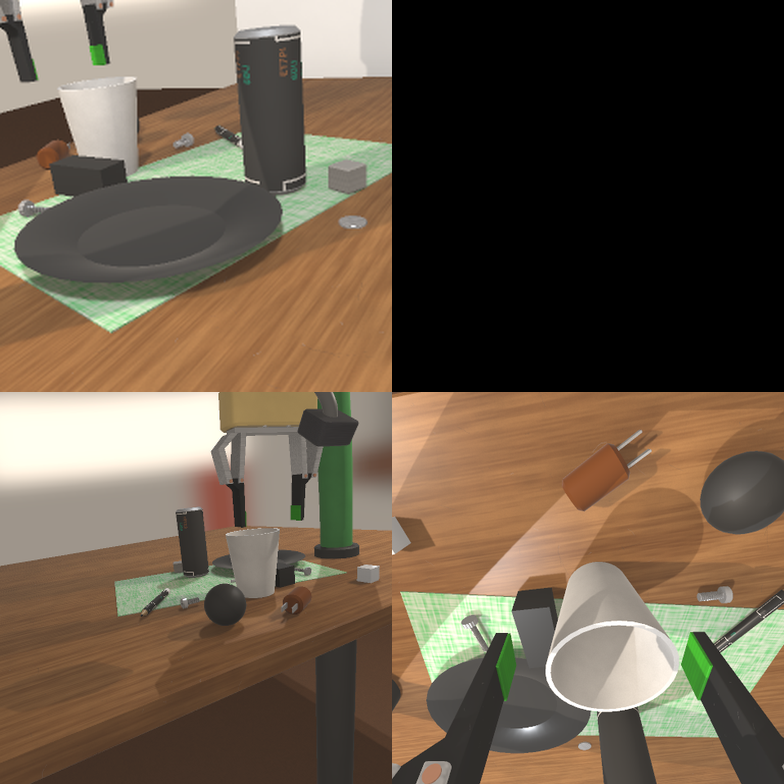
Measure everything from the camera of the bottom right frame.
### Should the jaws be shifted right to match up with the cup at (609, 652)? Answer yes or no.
yes

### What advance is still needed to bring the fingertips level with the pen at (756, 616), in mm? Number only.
104

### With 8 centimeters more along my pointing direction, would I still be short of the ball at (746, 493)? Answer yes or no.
no

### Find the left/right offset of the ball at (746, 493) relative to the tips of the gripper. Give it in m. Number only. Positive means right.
0.086

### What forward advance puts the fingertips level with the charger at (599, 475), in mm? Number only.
80

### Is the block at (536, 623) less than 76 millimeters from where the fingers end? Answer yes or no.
no

